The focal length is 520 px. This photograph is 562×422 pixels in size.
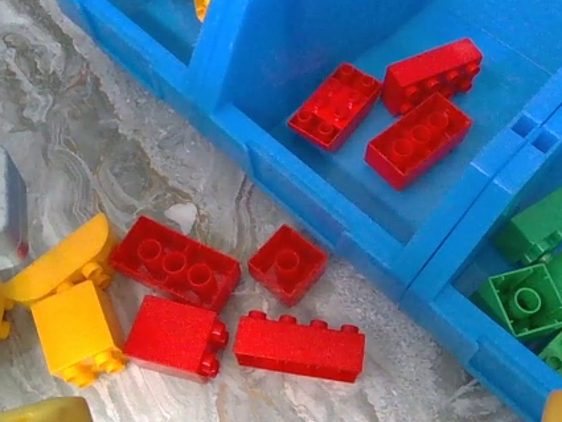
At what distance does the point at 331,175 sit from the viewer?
0.329 metres

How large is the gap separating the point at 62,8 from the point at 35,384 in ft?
0.805

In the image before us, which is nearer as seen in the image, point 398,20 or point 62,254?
point 62,254

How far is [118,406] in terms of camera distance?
0.888 ft

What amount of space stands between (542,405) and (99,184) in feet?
0.911

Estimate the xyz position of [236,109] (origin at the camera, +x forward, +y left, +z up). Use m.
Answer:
(0.291, 0.025, 0.057)

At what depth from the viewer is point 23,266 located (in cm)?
30.8

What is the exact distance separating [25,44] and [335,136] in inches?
9.55

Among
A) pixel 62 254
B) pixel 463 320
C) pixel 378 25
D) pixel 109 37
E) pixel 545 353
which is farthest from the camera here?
pixel 378 25

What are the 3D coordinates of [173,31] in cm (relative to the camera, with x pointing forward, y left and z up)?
(39.2, 7.9, 13.4)

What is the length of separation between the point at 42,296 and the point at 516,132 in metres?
0.241

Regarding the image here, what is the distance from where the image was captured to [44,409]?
86 mm

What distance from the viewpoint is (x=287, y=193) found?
284 millimetres

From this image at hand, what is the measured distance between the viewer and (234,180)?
0.334 metres

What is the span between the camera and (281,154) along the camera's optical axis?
275 mm

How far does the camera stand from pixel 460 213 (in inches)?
8.41

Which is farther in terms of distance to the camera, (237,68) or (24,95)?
(24,95)

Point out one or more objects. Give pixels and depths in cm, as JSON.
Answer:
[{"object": "blue tray", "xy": [325, 225], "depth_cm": 27.3}]
